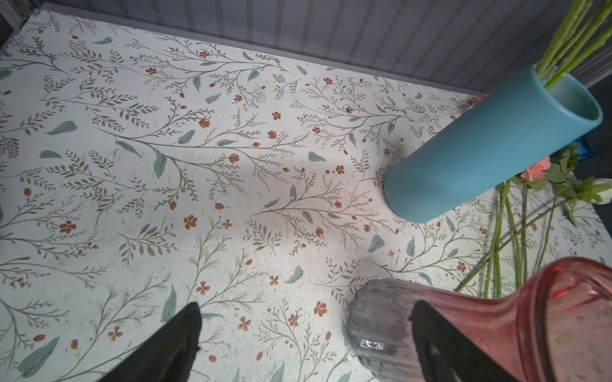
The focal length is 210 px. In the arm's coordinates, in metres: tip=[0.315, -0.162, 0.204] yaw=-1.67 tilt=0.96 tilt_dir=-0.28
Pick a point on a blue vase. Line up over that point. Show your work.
Blue vase: pixel (528, 120)
Where the gripper would land: (269, 308)
Gap right in the picture ≈ 0.194 m
Gap up in the picture ≈ 0.136 m
Picture right, in the arm's axes = (cos(yaw), sin(yaw)) = (cos(-1.67), sin(-1.67)) = (-0.099, -0.995)
Picture up, in the arm's axes = (-sin(yaw), cos(yaw)) = (0.995, -0.099)
Move = gap right × picture right + gap up × picture up = 0.194 × (-0.099, -0.995) + 0.136 × (0.995, -0.099) = (0.116, -0.206) m
Target = tip + move = (0.315, -0.162) + (0.116, -0.206) = (0.431, -0.368) m
Length of the move = √(0.116² + (-0.206)²) = 0.236 m
Already lined up (within 0.02 m)? 0.236 ≥ 0.02, so no
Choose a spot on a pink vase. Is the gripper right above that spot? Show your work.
Pink vase: pixel (542, 330)
Where the gripper would land: (269, 308)
Gap right in the picture ≈ 0.099 m
Gap up in the picture ≈ -0.007 m
Picture right, in the arm's axes = (cos(yaw), sin(yaw)) = (cos(-1.67), sin(-1.67)) = (-0.099, -0.995)
Picture up, in the arm's axes = (-sin(yaw), cos(yaw)) = (0.995, -0.099)
Move = gap right × picture right + gap up × picture up = 0.099 × (-0.099, -0.995) + (-0.007) × (0.995, -0.099) = (-0.017, -0.098) m
Target = tip + move = (0.315, -0.162) + (-0.017, -0.098) = (0.298, -0.260) m
Length of the move = √((-0.017)² + (-0.098)²) = 0.099 m
Lined up (within 0.02 m)? 0.099 ≥ 0.02, so no
